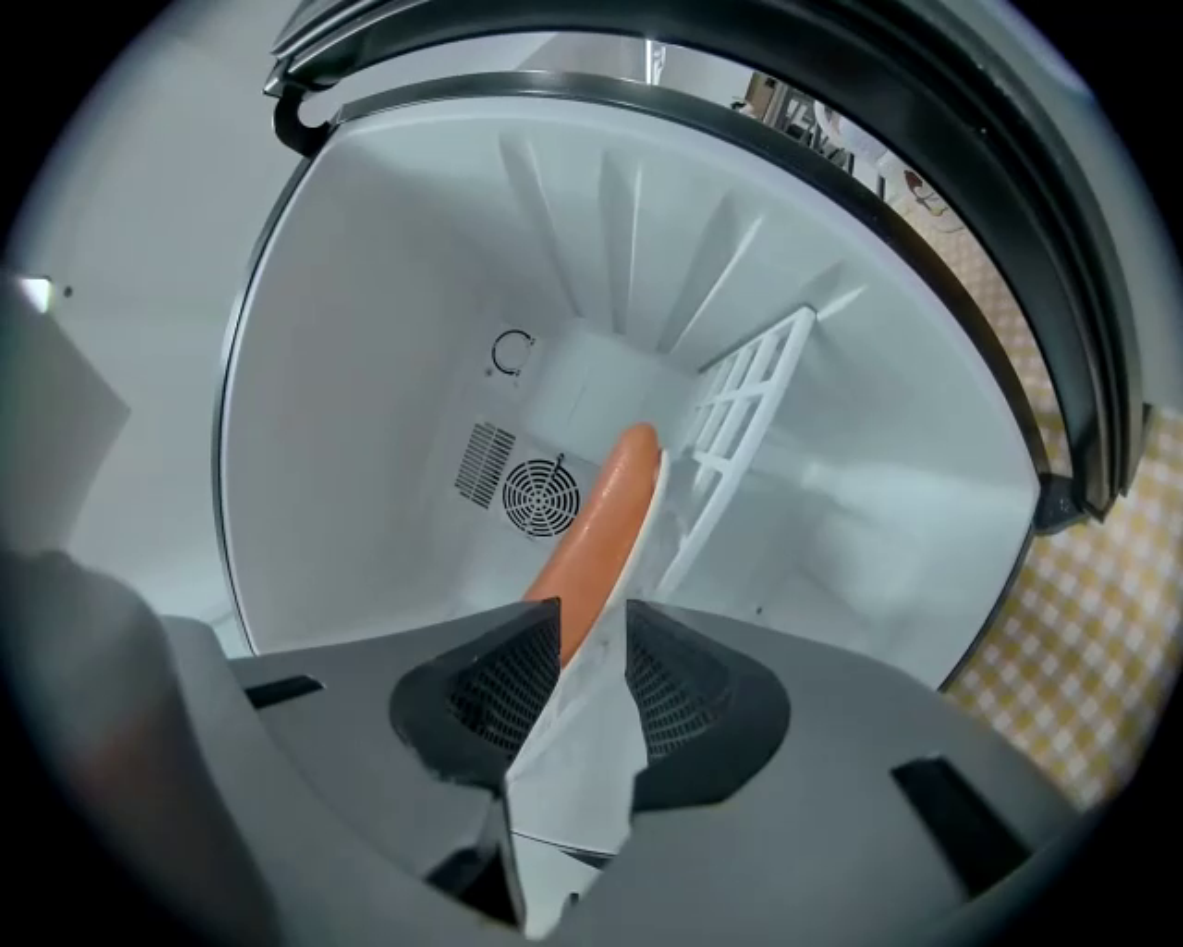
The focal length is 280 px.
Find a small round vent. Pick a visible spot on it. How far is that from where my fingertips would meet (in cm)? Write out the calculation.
Where the fingertips would meet: pixel (574, 598), depth ≈ 10.7 cm
Small round vent: pixel (540, 494), depth ≈ 27.4 cm
Ahead = object depth − fingertip depth = 27.4 − 10.7 = 16.7 cm
Right of the fingertips ≈ -4.4 cm
Down from the fingertips ≈ -2.5 cm
Total distance = √(ahead² + right² + down²) = √(16.7² + (-4.4)² + (-2.5)²) = 17.4 cm
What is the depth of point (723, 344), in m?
0.157
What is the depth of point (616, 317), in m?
0.197
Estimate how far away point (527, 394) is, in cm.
27.0
